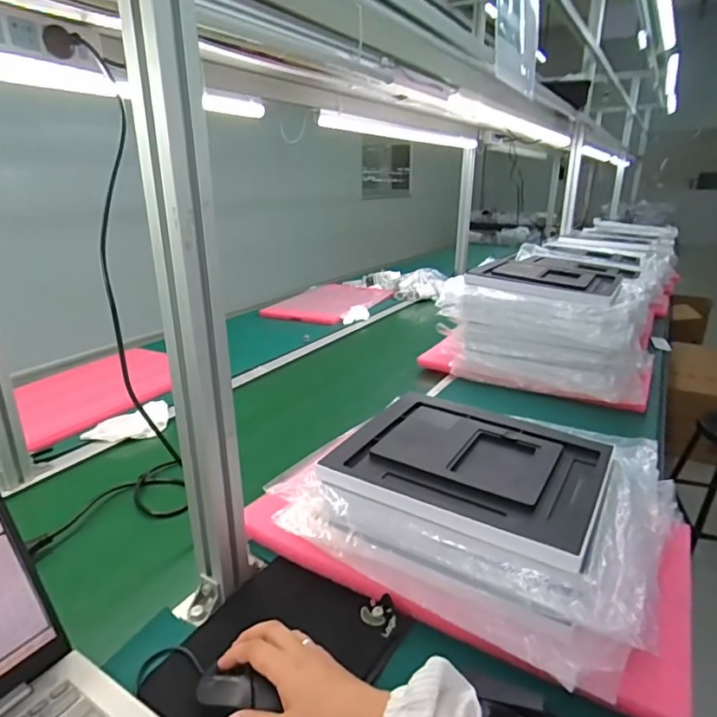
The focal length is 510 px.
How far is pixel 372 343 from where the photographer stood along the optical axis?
142.2cm

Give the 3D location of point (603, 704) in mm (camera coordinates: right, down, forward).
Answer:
(199, 281, 412)

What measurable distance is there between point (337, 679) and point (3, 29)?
0.799 meters

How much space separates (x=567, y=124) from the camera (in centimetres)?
181.0

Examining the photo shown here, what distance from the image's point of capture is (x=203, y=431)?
0.480 metres

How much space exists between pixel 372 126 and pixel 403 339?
86.7 centimetres

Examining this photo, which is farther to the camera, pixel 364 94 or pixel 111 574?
pixel 364 94

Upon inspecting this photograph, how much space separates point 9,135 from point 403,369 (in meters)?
0.902

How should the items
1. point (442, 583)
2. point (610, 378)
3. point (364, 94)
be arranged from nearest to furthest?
point (442, 583)
point (610, 378)
point (364, 94)

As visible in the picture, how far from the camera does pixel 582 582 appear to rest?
0.462 metres

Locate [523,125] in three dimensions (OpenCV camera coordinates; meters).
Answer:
(0.598, -0.846, 1.838)

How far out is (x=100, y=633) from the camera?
500 millimetres

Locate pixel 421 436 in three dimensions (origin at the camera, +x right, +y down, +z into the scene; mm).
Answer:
(84, 105, 676)

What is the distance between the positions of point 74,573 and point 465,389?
84.3 centimetres

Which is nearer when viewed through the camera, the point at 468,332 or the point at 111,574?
the point at 111,574

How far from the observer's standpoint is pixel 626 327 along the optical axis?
3.184 ft

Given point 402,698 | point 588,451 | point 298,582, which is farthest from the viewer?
point 588,451

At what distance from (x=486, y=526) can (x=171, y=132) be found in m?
0.467

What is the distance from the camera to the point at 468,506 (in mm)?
560

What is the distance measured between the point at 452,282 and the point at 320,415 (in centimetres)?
43.9

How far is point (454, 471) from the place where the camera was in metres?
0.606

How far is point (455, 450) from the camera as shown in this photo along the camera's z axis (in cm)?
64.2

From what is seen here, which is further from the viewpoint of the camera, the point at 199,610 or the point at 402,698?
the point at 199,610
